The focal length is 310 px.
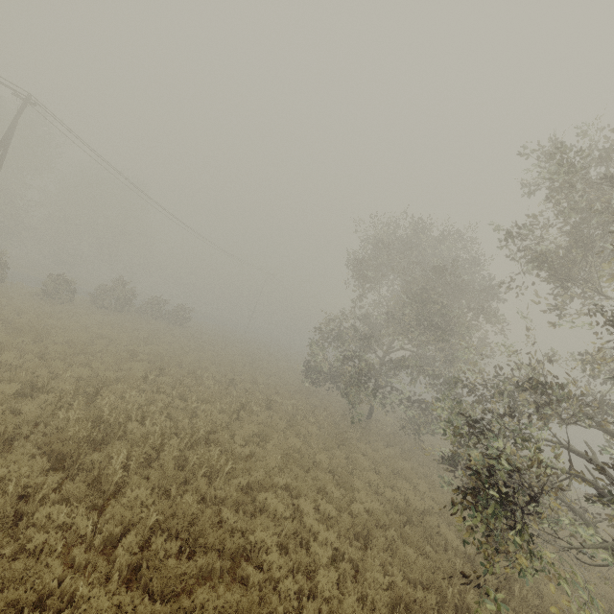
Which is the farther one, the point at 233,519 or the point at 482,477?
the point at 233,519

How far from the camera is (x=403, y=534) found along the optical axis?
28.7 feet

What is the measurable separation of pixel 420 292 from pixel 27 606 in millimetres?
17910

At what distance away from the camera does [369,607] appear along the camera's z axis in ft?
19.5

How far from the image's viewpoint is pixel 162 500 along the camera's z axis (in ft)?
22.6

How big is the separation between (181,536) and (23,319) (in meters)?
16.5

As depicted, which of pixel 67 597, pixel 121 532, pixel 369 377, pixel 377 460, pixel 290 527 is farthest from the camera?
pixel 369 377

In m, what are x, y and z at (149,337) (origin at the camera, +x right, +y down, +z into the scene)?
(-12.11, 2.32, 23.56)

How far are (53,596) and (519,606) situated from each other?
1019 centimetres

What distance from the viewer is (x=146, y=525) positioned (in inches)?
235

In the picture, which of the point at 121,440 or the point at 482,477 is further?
the point at 121,440

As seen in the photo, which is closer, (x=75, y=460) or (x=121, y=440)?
(x=75, y=460)

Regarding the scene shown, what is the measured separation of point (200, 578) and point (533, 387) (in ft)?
26.8

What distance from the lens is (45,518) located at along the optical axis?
213 inches

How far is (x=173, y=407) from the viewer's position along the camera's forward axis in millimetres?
11297

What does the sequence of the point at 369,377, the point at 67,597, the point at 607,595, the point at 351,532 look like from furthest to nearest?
1. the point at 369,377
2. the point at 607,595
3. the point at 351,532
4. the point at 67,597

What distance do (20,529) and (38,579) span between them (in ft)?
3.71

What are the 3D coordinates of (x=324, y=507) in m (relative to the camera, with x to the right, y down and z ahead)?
(0.50, 5.62, 8.58)

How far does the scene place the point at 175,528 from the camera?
19.8ft

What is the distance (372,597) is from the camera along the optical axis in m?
6.48

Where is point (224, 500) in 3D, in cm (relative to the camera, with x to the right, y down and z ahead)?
(-216, 503, 799)

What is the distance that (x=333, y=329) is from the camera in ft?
73.7
